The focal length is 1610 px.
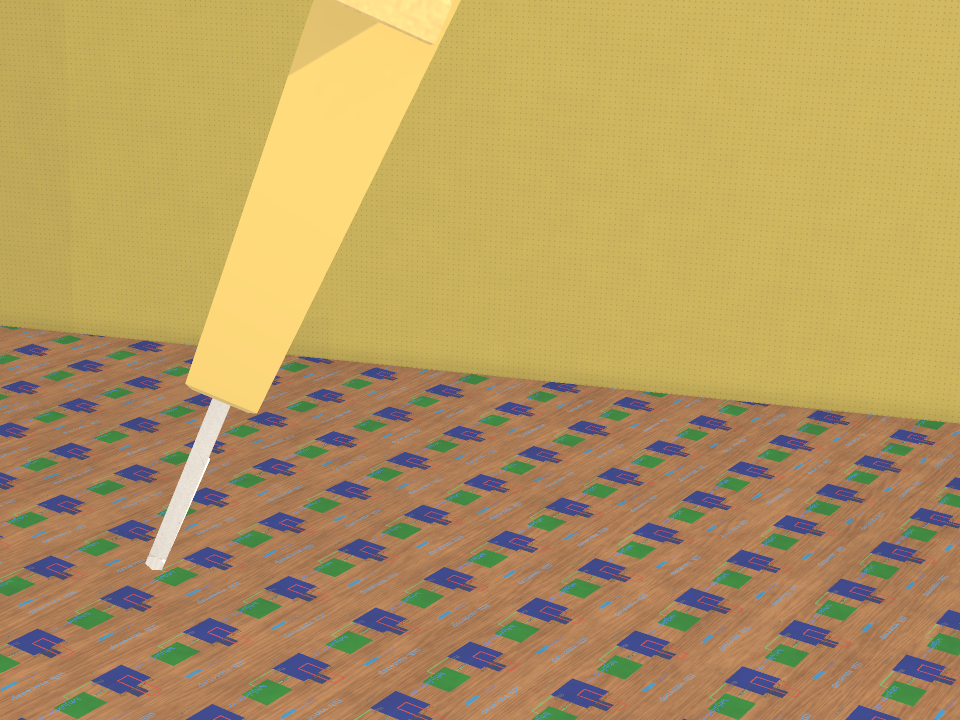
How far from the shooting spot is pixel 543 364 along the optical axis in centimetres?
369.0

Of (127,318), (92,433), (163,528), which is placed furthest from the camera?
(127,318)

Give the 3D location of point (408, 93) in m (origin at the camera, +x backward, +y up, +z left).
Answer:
(-0.222, 0.037, 0.010)

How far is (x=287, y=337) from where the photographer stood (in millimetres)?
248

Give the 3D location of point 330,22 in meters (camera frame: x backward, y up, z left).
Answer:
(-0.217, 0.046, 0.020)

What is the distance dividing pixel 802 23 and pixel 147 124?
1512 mm

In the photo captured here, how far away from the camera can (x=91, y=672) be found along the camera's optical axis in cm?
241.0

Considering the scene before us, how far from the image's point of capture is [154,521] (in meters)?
2.927

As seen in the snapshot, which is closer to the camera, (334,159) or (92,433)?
(334,159)

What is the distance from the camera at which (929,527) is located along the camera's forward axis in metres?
2.970

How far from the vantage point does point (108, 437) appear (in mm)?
3315

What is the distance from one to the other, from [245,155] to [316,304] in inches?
15.06

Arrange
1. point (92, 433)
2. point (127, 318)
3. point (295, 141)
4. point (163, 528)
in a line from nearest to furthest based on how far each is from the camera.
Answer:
1. point (295, 141)
2. point (163, 528)
3. point (92, 433)
4. point (127, 318)

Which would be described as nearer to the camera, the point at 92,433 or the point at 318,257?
the point at 318,257

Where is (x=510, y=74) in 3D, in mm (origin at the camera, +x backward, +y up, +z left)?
(-3502, 622, -66)

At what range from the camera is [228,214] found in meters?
3.771

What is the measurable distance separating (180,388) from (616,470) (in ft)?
3.406

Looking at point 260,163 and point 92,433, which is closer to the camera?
point 260,163

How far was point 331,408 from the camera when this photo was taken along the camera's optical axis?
350.3cm

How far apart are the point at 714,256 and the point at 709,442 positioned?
1.409 feet

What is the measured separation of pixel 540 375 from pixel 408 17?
3.519 meters

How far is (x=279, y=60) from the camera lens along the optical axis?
362.4 cm

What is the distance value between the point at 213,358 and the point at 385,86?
5.7 cm
